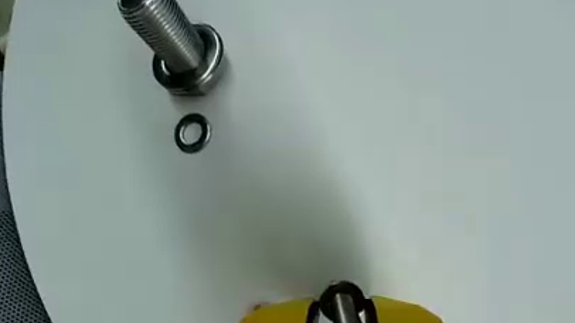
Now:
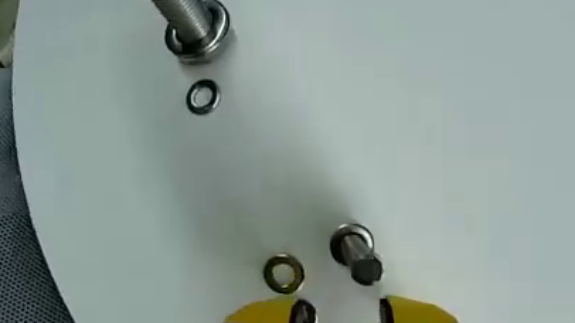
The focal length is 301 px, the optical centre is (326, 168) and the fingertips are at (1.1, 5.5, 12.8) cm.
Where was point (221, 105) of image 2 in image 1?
[212, 141]
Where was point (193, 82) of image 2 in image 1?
[182, 116]
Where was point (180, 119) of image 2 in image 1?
[169, 155]
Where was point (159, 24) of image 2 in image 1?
[147, 52]
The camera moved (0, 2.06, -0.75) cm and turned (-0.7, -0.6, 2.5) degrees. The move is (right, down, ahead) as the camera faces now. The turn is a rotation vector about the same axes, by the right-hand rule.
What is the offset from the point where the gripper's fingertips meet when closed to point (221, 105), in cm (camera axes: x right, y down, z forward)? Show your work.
Same point in image 1: (212, 141)
Lens distortion: too large to triangulate
Depth ≈ 14.6 cm
Right of the camera ≈ -5.4 cm
Down from the camera ≈ -3.3 cm
Offset = (right, down, depth) - fingertips = (-5.4, -3.3, 14.6) - (1.1, 5.5, 12.8) = (-6.5, -8.8, 1.8) cm
Would closing now pinch that exact spot? no
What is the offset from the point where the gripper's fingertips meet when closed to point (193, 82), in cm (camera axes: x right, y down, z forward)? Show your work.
Same point in image 1: (182, 116)
Lens distortion: too large to triangulate
Depth ≈ 14.7 cm
Right of the camera ≈ -7.2 cm
Down from the camera ≈ -4.7 cm
Offset = (right, down, depth) - fingertips = (-7.2, -4.7, 14.7) - (1.1, 5.5, 12.8) = (-8.3, -10.2, 1.9) cm
Would closing now pinch that exact spot? no
